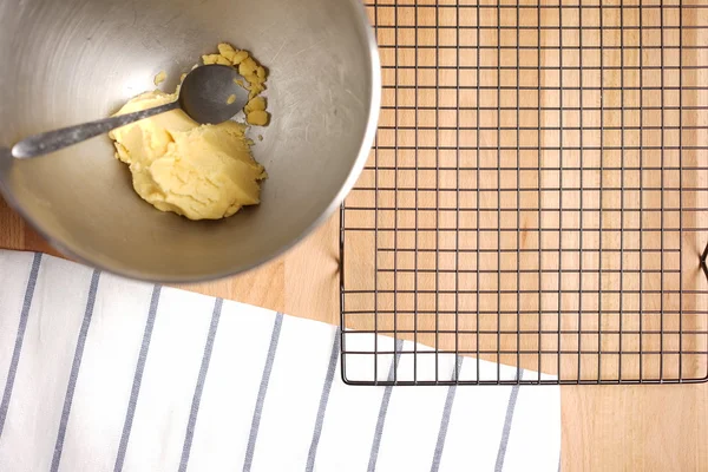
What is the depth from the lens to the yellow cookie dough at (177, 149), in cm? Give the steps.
Edges: (108, 134), (259, 197)
True size parallel to the image plane ≈ 16.0 cm
Apparent size = √((259 - 108)² + (197 - 134)²) = 164 px
Focal length ≈ 660 px
Distance from the camera = focal length × true size / apparent size = 660 × 16.0 / 164 = 64.4 cm
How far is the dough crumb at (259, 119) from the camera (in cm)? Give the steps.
Edges: (245, 118), (270, 119)
True size parallel to the image plane ≈ 2.6 cm
Apparent size = √((270 - 245)² + (119 - 118)²) = 25 px
Distance from the camera = focal length × true size / apparent size = 660 × 2.6 / 25 = 68.6 cm
